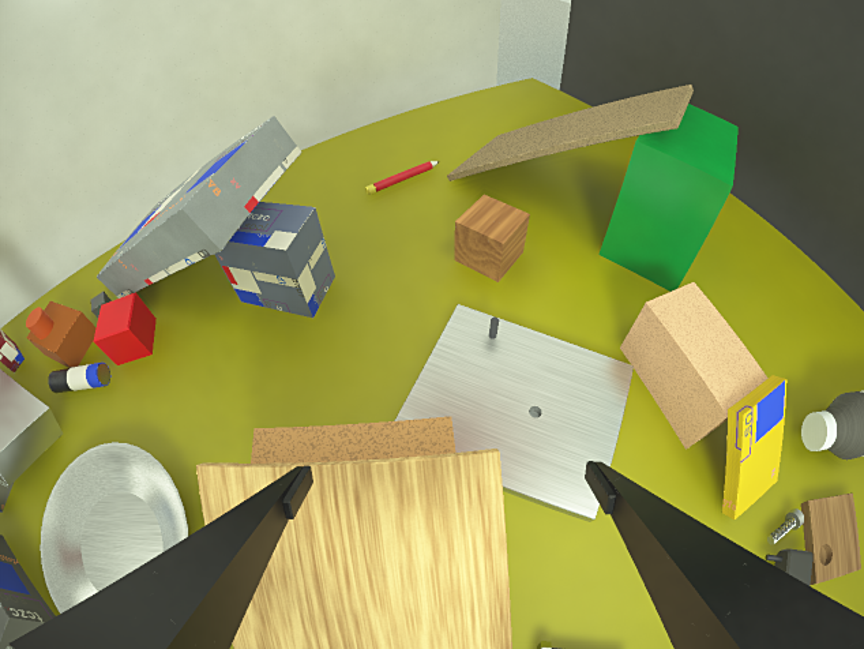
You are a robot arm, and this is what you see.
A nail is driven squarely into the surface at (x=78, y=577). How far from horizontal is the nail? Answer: 62 deg.
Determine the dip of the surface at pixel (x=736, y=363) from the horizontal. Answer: 0 deg.
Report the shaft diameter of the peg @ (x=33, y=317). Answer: 2.4 cm.
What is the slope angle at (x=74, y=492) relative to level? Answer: 30 deg.
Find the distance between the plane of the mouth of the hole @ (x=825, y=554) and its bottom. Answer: 0.7 cm.
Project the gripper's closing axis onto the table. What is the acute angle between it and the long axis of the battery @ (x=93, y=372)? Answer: 10 deg.
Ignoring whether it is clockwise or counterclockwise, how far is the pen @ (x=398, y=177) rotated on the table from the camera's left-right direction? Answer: 35 deg.
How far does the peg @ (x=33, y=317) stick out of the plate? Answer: 2.0 cm.
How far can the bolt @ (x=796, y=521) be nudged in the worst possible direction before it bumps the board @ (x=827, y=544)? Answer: 1.0 cm.
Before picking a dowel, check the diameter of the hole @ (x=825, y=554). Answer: 1.7 cm.
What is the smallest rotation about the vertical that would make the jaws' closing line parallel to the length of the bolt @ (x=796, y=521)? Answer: 17 deg.
